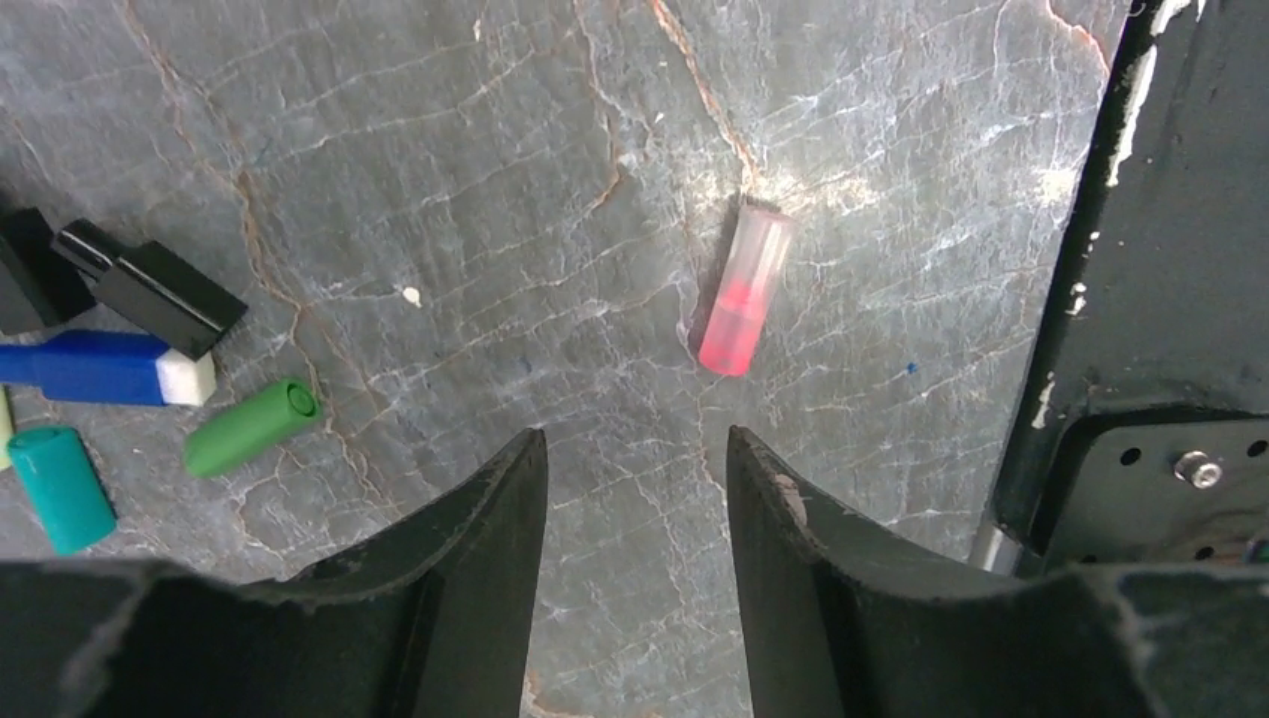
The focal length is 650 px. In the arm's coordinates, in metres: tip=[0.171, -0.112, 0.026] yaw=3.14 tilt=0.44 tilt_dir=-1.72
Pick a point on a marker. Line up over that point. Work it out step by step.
Marker: at (99, 367)
Spot straight below the gripper: (631, 398)
Offset right in the picture ≈ -0.115 m
Offset up in the picture ≈ 0.021 m
Picture right, in the arm's axes = (cos(yaw), sin(yaw)) = (cos(3.14), sin(3.14)) = (-1.000, 0.002)
Picture up, in the arm's axes = (-sin(yaw), cos(yaw)) = (-0.002, -1.000)
Move = offset right × picture right + offset up × picture up = -0.115 × (-1.000, 0.002) + 0.021 × (-0.002, -1.000) = (0.115, -0.021) m
Target = tip + move = (0.171, -0.112) + (0.115, -0.021) = (0.286, -0.133) m
Length of the move = √(0.115² + (-0.021)²) = 0.117 m
Already lined up (within 0.02 m)? 0.117 ≥ 0.02, so no
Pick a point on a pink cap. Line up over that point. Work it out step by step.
Pink cap: at (763, 228)
Spot straight below the gripper: (631, 398)
Offset right in the picture ≈ 0.032 m
Offset up in the picture ≈ 0.043 m
Picture right, in the arm's axes = (cos(yaw), sin(yaw)) = (cos(3.14), sin(3.14)) = (-1.000, 0.002)
Picture up, in the arm's axes = (-sin(yaw), cos(yaw)) = (-0.002, -1.000)
Move = offset right × picture right + offset up × picture up = 0.032 × (-1.000, 0.002) + 0.043 × (-0.002, -1.000) = (-0.032, -0.043) m
Target = tip + move = (0.171, -0.112) + (-0.032, -0.043) = (0.139, -0.155) m
Length of the move = √((-0.032)² + (-0.043)²) = 0.054 m
Already lined up (within 0.02 m)? 0.054 ≥ 0.02, so no
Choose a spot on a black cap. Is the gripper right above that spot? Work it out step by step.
Black cap: at (45, 298)
Spot straight below the gripper: (631, 398)
Offset right in the picture ≈ -0.120 m
Offset up in the picture ≈ 0.037 m
Picture right, in the arm's axes = (cos(yaw), sin(yaw)) = (cos(3.14), sin(3.14)) = (-1.000, 0.002)
Picture up, in the arm's axes = (-sin(yaw), cos(yaw)) = (-0.002, -1.000)
Move = offset right × picture right + offset up × picture up = -0.120 × (-1.000, 0.002) + 0.037 × (-0.002, -1.000) = (0.120, -0.037) m
Target = tip + move = (0.171, -0.112) + (0.120, -0.037) = (0.291, -0.149) m
Length of the move = √(0.120² + (-0.037)²) = 0.126 m
Lined up (within 0.02 m)? 0.126 ≥ 0.02, so no
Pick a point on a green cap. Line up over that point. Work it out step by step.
Green cap: at (271, 418)
Spot straight below the gripper: (631, 398)
Offset right in the picture ≈ -0.084 m
Offset up in the picture ≈ 0.005 m (measured in the arm's xy plane; from this camera angle, the point appears below the landing spot)
Picture right, in the arm's axes = (cos(yaw), sin(yaw)) = (cos(3.14), sin(3.14)) = (-1.000, 0.002)
Picture up, in the arm's axes = (-sin(yaw), cos(yaw)) = (-0.002, -1.000)
Move = offset right × picture right + offset up × picture up = -0.084 × (-1.000, 0.002) + 0.005 × (-0.002, -1.000) = (0.084, -0.005) m
Target = tip + move = (0.171, -0.112) + (0.084, -0.005) = (0.255, -0.117) m
Length of the move = √(0.084² + (-0.005)²) = 0.084 m
Already lined up (within 0.02 m)? 0.084 ≥ 0.02, so no
